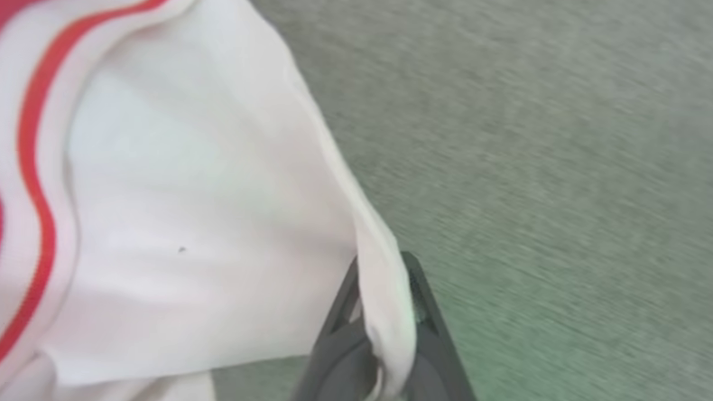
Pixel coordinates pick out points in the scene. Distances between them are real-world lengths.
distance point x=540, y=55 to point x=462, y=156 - 37 mm
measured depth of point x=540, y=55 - 123 mm
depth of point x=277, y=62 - 111 mm
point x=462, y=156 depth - 123 mm
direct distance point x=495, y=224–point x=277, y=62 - 72 mm
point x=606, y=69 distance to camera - 123 mm
